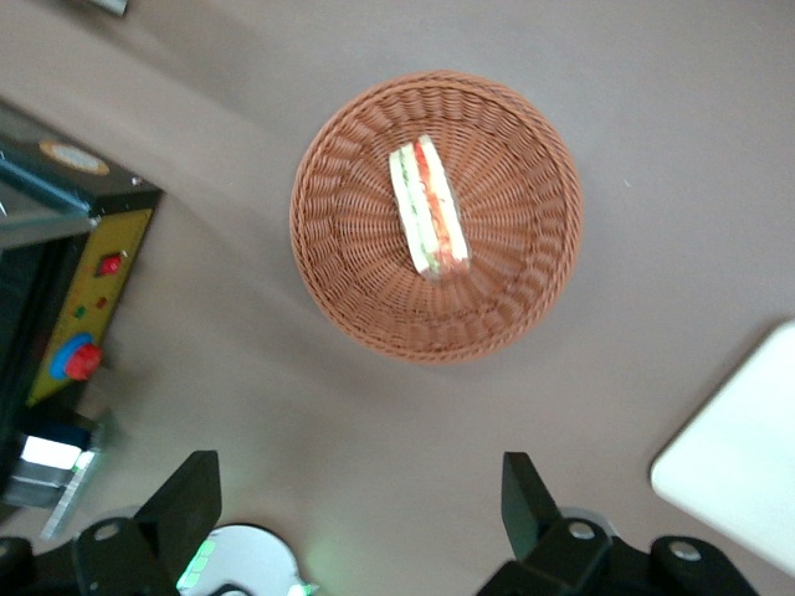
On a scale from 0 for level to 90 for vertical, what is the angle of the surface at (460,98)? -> 63 degrees
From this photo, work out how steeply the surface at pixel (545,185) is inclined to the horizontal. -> 60 degrees
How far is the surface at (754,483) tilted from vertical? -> 89 degrees
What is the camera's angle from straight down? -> 16 degrees
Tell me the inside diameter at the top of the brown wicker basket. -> 27.5 cm
